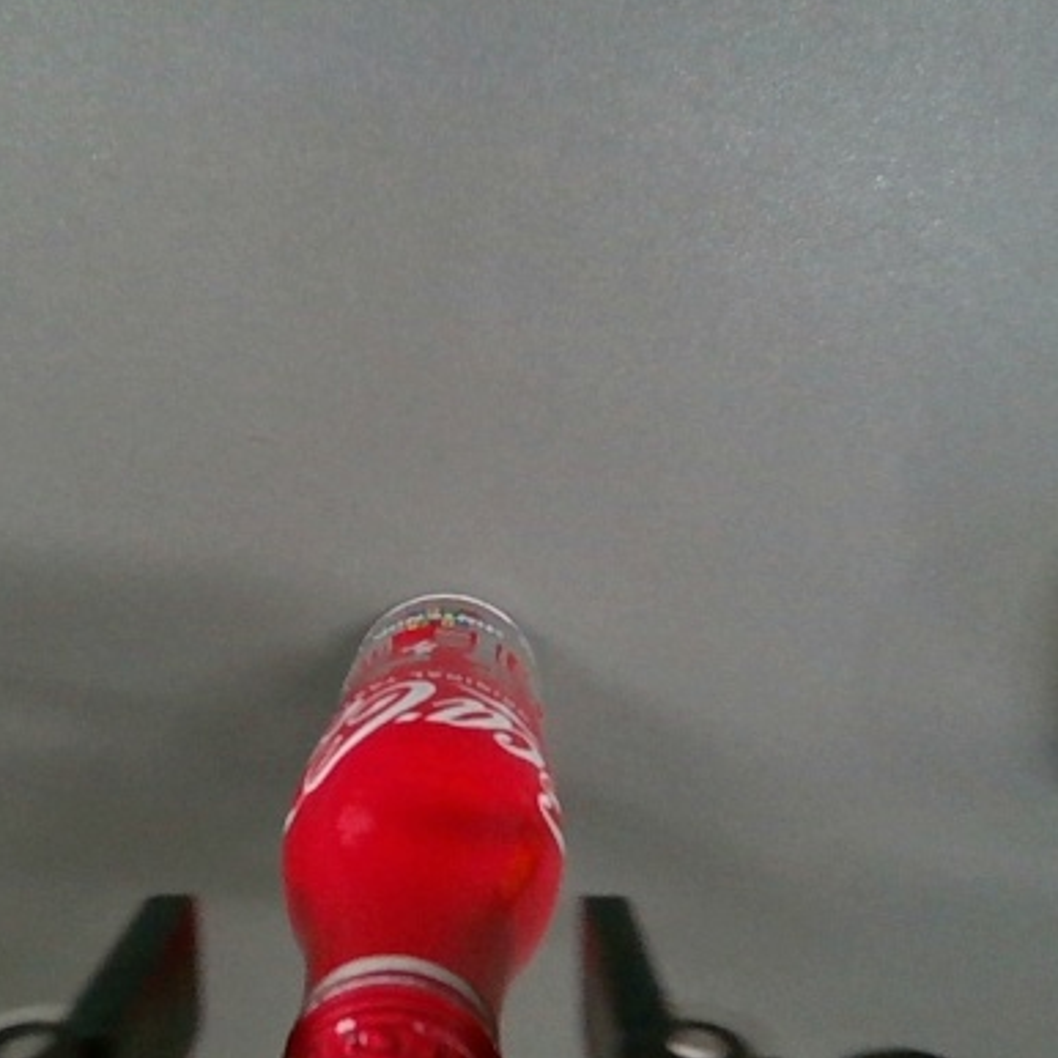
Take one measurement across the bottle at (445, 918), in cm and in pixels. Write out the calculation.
True span ≈ 4.1 cm
Opposite edges: (289, 912), (546, 923)
Span in the image = √((546 - 289)² + (923 - 912)²) = 257 px
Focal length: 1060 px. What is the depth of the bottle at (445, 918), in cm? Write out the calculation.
Depth = focal length × true span / span in the image = 1060 × 4.1 / 257 = 16.9 cm
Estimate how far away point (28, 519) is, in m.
0.291
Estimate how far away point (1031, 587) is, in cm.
28.4
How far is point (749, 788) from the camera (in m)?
0.299
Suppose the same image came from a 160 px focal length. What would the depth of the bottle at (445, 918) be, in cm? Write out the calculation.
Depth = focal length × true span / span in the image = 160 × 4.1 / 257 = 2.6 cm
